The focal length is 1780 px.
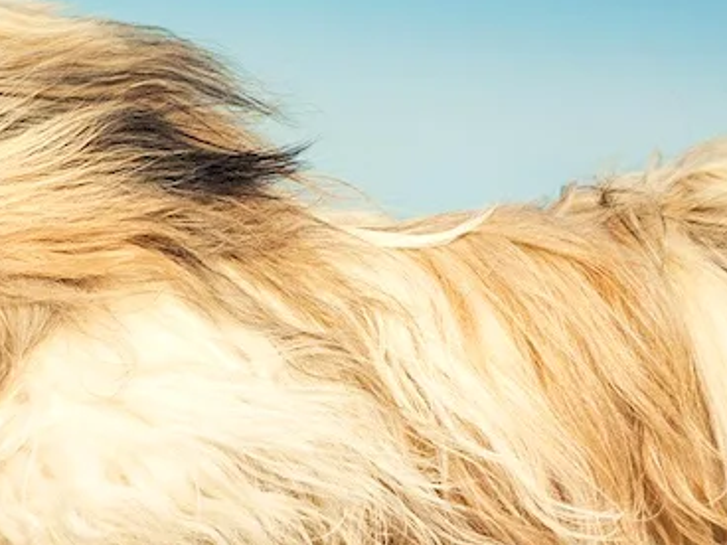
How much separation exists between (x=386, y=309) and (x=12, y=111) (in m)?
0.71

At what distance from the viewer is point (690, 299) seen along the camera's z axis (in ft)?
10.3

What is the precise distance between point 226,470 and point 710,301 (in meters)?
0.94

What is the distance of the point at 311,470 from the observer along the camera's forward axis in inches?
110

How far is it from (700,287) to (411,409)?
1.96 ft

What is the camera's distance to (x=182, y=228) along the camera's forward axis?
2.94 m

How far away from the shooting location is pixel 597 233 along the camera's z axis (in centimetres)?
323

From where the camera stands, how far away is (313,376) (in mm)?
2874

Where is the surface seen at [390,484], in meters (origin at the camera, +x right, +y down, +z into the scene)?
(0.04, 0.34, 2.88)

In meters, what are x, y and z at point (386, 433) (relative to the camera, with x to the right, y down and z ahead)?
(0.04, 0.26, 2.89)

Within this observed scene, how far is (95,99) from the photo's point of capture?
9.93ft

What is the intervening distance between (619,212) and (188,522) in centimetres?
108

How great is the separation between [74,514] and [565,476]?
83 cm

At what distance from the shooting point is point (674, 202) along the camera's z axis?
3.37 m

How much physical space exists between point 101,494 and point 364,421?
45cm

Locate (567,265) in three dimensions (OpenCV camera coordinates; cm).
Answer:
(36, -1, 312)

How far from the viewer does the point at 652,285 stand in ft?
10.3

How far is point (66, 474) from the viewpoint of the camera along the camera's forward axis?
2.71 m
